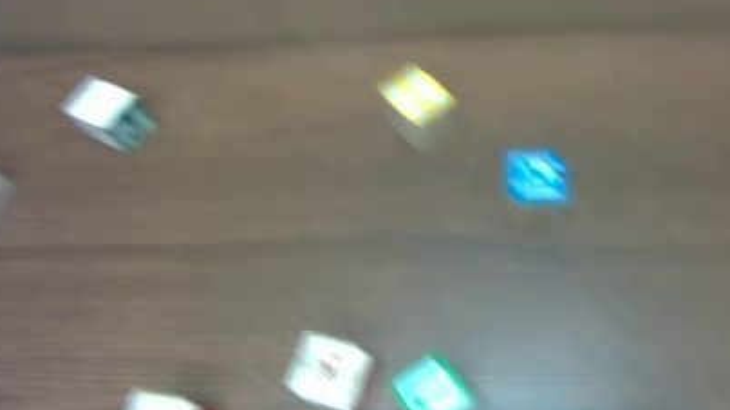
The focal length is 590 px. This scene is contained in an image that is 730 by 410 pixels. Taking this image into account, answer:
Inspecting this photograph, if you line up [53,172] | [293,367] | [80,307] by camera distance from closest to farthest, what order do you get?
[293,367] < [80,307] < [53,172]

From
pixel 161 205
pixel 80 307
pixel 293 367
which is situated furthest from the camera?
pixel 161 205

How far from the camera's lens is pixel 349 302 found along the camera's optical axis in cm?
33.1

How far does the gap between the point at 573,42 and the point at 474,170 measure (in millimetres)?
120

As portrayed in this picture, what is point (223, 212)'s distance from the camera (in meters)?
0.379

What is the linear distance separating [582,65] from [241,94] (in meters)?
0.232

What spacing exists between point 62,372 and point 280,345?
4.96 inches

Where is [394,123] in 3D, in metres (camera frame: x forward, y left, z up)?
(0.385, -0.021, 0.052)

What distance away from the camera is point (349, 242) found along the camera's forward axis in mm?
349

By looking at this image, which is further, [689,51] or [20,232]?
[20,232]

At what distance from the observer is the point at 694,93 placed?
350mm

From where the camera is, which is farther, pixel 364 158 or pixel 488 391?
pixel 364 158

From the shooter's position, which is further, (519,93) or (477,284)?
(519,93)

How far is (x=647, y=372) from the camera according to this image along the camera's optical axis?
276mm

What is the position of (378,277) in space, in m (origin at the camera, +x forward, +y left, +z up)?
(0.335, -0.009, -0.041)

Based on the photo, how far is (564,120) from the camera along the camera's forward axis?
36.0 cm

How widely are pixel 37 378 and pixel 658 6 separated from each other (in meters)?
0.453

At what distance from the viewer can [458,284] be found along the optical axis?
32.2cm

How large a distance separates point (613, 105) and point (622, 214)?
78 millimetres

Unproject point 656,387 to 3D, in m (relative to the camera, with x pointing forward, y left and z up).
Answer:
(0.271, -0.146, -0.091)

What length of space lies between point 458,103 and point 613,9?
132mm

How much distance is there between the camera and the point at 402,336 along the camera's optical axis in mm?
314

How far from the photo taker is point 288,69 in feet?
1.400
